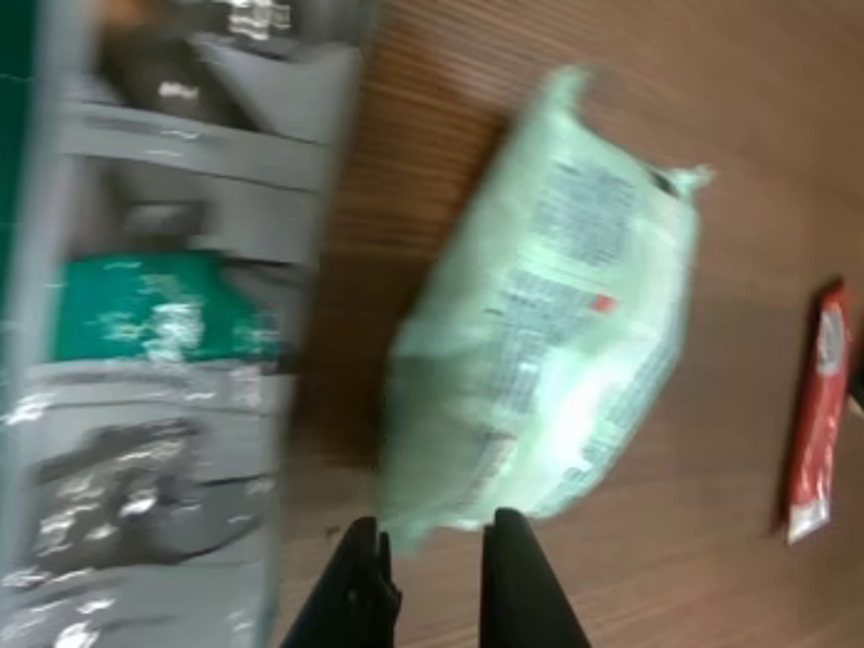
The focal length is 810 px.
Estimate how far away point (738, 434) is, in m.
0.36
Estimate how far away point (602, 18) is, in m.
0.22
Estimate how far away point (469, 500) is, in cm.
19.0
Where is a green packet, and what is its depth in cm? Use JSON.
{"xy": [149, 307], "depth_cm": 14.9}
